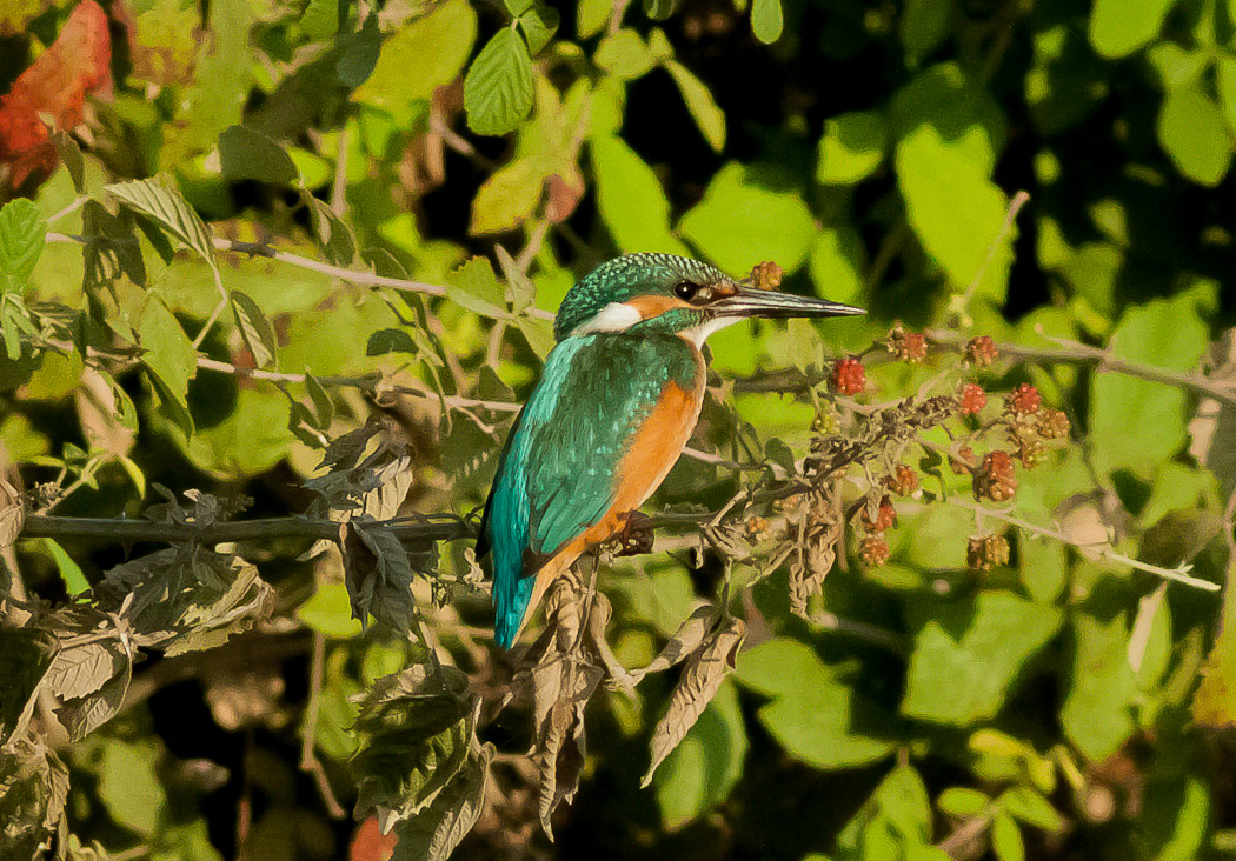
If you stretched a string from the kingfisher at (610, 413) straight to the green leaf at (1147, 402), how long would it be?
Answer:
12.8 cm
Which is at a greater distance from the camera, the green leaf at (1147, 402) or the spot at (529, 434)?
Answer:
the green leaf at (1147, 402)
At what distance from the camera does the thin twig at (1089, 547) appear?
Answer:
28.8 cm
